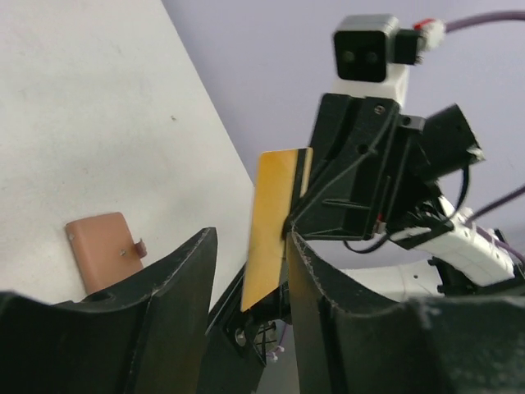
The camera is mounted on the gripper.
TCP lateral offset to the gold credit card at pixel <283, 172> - 1.6 cm to the right
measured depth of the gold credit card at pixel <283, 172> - 16.7 cm
